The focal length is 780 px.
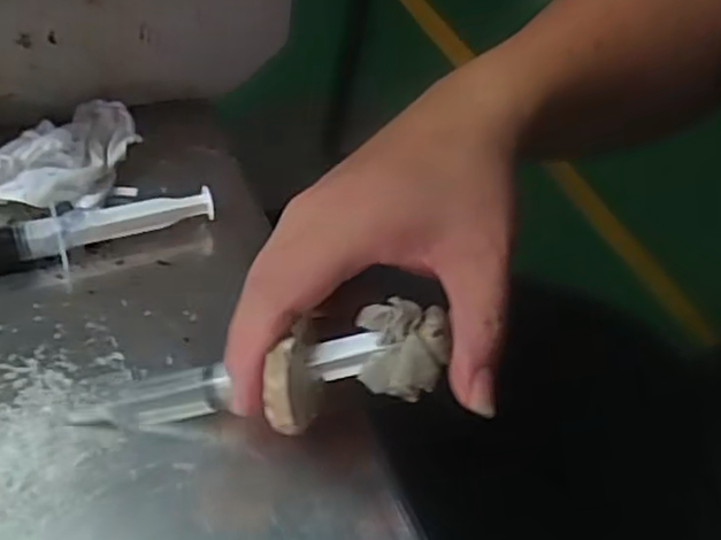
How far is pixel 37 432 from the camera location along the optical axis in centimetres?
29.7

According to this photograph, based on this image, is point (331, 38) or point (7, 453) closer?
point (7, 453)

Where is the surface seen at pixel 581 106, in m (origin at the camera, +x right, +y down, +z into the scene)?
(0.096, -0.071, 0.344)

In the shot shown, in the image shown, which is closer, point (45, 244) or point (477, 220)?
point (477, 220)

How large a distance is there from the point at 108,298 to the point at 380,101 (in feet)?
4.530

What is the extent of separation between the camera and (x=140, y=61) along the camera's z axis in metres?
0.397

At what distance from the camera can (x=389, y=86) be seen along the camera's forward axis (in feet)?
5.437

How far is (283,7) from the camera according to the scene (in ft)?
1.320

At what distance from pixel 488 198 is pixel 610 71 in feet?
0.358

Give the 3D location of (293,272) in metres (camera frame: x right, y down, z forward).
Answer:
(-0.023, 0.001, 0.266)

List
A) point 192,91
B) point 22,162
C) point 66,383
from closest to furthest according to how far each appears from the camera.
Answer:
point 66,383 → point 22,162 → point 192,91

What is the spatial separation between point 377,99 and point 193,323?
1.376 meters

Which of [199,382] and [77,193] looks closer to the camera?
[199,382]

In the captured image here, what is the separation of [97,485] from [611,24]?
0.287 metres

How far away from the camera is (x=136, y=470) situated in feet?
0.975

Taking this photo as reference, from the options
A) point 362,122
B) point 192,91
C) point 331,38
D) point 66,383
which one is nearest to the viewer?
point 66,383

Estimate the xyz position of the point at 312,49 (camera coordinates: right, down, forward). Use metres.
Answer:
(-0.092, -0.419, 1.492)

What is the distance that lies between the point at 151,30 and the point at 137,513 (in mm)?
232

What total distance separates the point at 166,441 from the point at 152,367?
3.5 cm

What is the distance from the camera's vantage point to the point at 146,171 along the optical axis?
1.288 feet

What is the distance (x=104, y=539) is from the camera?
279 millimetres

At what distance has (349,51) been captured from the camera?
1546 mm

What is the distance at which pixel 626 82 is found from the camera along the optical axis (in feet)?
1.159
